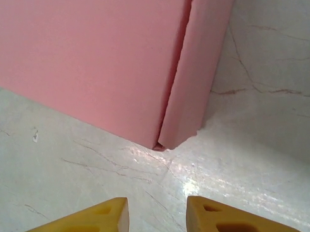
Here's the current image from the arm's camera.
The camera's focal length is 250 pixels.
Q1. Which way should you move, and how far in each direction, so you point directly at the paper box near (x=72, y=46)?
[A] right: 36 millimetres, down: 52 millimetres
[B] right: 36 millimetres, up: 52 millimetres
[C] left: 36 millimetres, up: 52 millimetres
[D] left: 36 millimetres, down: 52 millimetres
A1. C

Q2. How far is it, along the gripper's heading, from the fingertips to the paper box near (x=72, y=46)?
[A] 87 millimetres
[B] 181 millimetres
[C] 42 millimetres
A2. C

